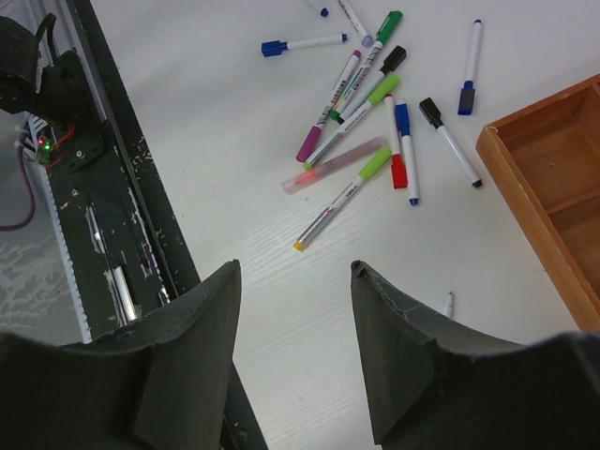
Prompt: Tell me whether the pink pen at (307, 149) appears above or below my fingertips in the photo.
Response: above

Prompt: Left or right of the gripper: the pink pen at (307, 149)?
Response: right

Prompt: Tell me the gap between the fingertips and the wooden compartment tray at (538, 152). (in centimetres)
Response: ~30.3 cm

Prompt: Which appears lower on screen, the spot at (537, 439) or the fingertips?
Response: the spot at (537, 439)

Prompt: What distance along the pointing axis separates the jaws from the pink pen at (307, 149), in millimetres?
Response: ~235 mm

